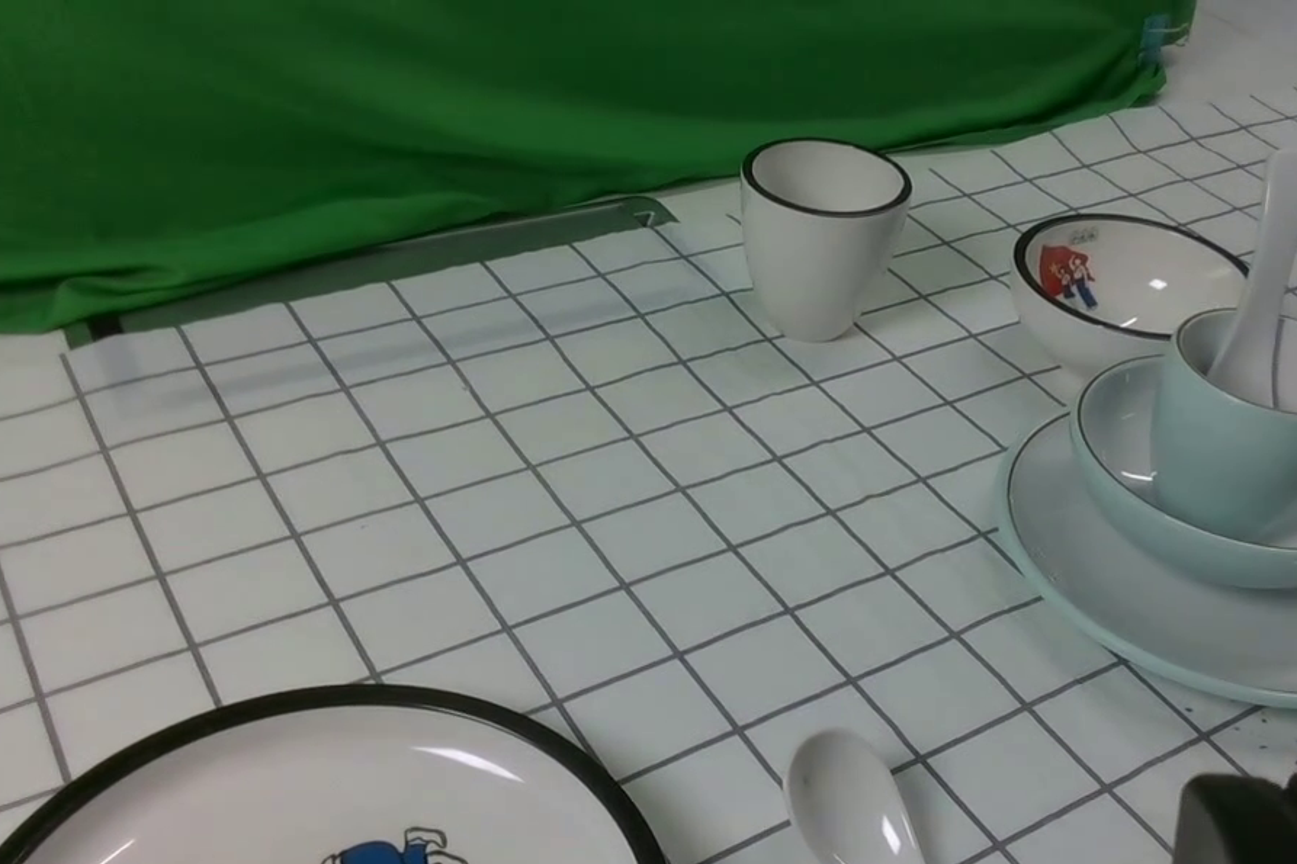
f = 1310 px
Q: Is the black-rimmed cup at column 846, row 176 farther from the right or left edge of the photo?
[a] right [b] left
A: b
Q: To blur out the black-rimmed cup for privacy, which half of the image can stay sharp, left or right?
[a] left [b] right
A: a
